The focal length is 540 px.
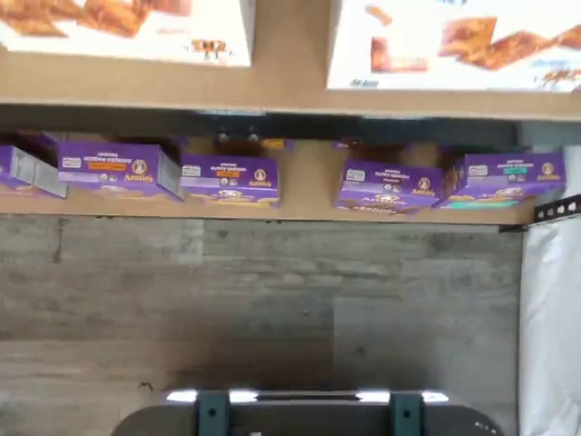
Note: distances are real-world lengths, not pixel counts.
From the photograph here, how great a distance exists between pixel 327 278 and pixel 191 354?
11.27 inches

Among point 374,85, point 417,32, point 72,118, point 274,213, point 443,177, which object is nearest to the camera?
point 417,32

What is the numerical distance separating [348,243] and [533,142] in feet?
2.214

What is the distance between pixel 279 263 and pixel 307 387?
23.1 centimetres

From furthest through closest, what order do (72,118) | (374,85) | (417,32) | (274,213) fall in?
(274,213), (72,118), (374,85), (417,32)

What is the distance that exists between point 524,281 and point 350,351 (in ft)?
1.122

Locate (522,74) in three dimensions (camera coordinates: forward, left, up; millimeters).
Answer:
(285, -116, 79)

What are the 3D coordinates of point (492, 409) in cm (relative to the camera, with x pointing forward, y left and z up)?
(100.1, -35.3, -32.9)

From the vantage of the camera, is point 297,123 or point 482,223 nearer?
point 297,123

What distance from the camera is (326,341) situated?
39.72 inches

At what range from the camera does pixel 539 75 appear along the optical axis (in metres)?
0.287

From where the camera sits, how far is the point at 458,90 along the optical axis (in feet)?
1.021

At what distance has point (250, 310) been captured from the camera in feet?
3.321

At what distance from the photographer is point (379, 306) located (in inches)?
39.91

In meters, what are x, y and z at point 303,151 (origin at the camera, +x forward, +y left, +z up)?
(0.969, -0.010, 0.136)

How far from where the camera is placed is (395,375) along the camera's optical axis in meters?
1.005

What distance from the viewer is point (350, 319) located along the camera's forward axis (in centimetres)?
101.2

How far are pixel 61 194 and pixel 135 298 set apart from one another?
22.6 centimetres

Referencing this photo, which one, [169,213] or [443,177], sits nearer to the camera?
[443,177]

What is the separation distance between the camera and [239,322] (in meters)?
1.010

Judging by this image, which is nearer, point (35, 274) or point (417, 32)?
point (417, 32)

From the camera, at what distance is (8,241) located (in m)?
1.020

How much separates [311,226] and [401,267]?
184 millimetres
